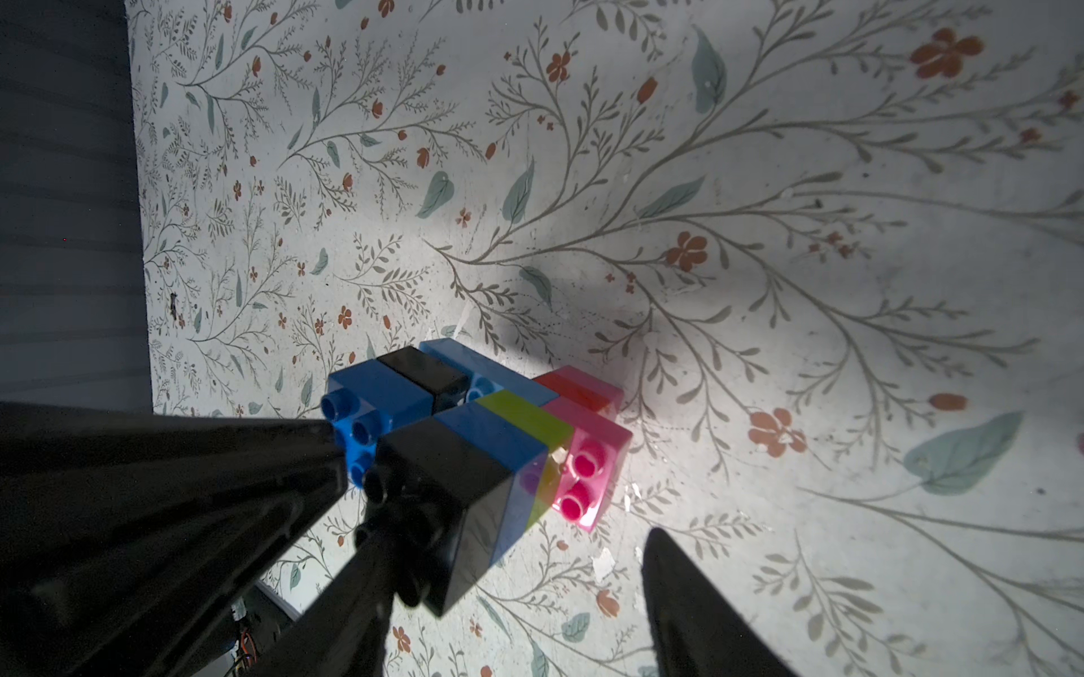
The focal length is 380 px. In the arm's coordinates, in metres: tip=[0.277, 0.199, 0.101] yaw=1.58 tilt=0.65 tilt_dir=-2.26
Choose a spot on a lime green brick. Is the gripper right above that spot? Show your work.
Lime green brick: pixel (536, 421)
Where the gripper would land: (587, 485)
Error right in the image ≈ -0.014 m
Error up in the image ≈ 0.020 m
Image right, in the arm's axes = (cos(yaw), sin(yaw)) = (cos(1.58), sin(1.58)) = (-0.009, 1.000)
Image up, in the arm's axes = (-sin(yaw), cos(yaw)) = (-1.000, -0.009)
Move = error right × image right + error up × image up = -0.014 × (-0.009, 1.000) + 0.020 × (-1.000, -0.009) = (-0.020, -0.014) m
New position = tip + move = (0.277, 0.199) + (-0.020, -0.014) = (0.257, 0.185) m
Length of the move = √((-0.020)² + (-0.014)²) = 0.024 m
Lined up (within 0.02 m)? 0.024 ≥ 0.02, so no
